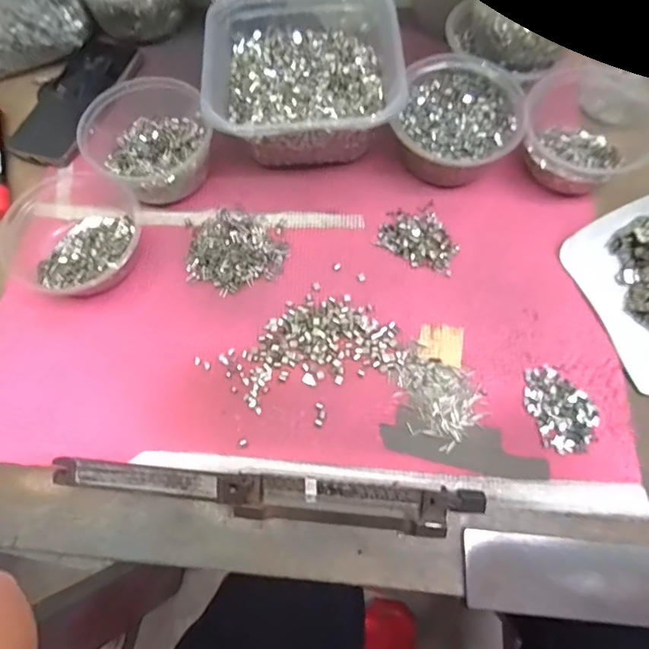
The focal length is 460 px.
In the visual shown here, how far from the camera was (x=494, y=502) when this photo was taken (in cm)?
33.7

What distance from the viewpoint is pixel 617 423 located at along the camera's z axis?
35.0 centimetres

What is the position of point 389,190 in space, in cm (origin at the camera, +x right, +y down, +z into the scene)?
(6.2, -12.7, 44.1)

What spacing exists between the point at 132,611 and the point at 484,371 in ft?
2.475

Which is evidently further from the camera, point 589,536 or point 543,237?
point 543,237

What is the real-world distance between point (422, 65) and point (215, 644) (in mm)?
621

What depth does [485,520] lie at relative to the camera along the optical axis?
338 mm

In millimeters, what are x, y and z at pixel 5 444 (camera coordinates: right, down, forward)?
(-243, 91, 354)

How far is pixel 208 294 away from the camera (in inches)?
15.99

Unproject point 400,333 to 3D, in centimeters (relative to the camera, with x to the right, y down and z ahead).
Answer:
(6.3, 0.7, 38.4)

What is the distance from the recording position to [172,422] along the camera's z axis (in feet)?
1.192

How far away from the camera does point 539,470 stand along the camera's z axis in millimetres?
340

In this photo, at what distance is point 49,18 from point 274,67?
10.11 inches

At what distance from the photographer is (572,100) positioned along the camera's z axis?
451 mm

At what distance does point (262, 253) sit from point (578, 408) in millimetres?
284

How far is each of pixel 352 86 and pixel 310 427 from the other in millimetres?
322

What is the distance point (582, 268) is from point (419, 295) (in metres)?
0.142

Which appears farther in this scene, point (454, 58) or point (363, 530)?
point (454, 58)

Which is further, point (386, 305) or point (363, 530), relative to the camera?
point (386, 305)

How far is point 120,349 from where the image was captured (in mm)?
384

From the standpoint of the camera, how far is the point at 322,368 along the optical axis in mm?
373
